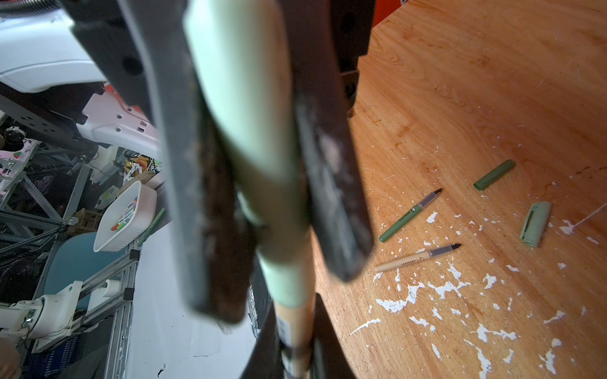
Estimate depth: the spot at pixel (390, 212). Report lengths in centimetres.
The depth is 36.7 cm.
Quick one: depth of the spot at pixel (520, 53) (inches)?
Looks like 14.7 in.
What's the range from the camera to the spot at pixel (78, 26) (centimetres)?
6.2 cm from the camera.
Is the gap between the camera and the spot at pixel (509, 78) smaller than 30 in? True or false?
true
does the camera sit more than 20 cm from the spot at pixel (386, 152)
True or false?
true
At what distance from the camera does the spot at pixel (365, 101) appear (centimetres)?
Approximately 49.2 cm.
